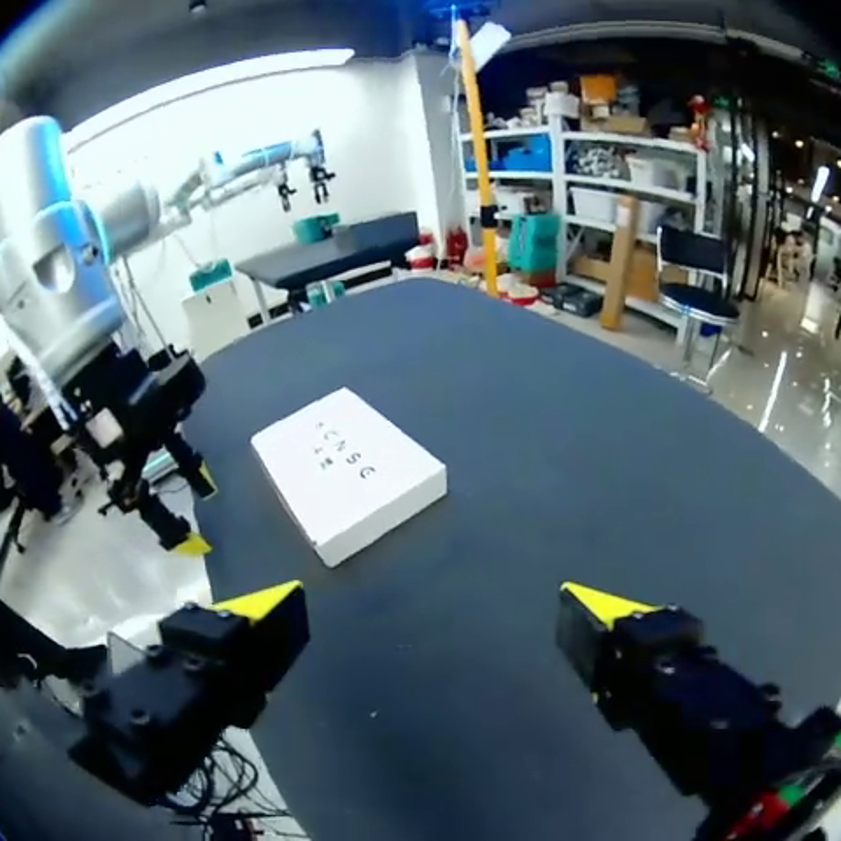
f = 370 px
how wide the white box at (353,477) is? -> Width-wise, the white box at (353,477) comes in at 142mm.
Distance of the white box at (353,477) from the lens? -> The distance between the lens and the white box at (353,477) is 356mm.
